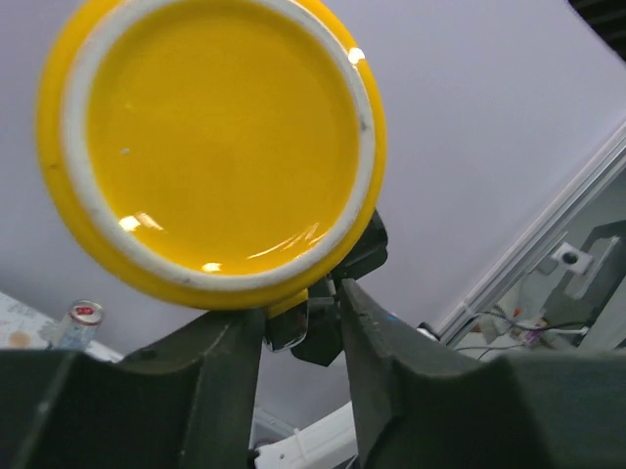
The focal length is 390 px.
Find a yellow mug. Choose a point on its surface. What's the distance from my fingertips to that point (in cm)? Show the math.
Where the fingertips would meet: pixel (301, 284), depth ≈ 14.9 cm
Yellow mug: pixel (211, 129), depth ≈ 9.7 cm
Ahead = object depth - fingertip depth = 9.7 - 14.9 = -5.2 cm
Right of the fingertips ≈ -2.2 cm
Down from the fingertips ≈ -4.5 cm
Total distance = √(ahead² + right² + down²) = √((-5.2)² + (-2.2)² + (-4.5)²) = 7.2 cm
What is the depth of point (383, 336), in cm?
8.5
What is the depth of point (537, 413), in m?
0.030
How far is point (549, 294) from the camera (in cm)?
80.9
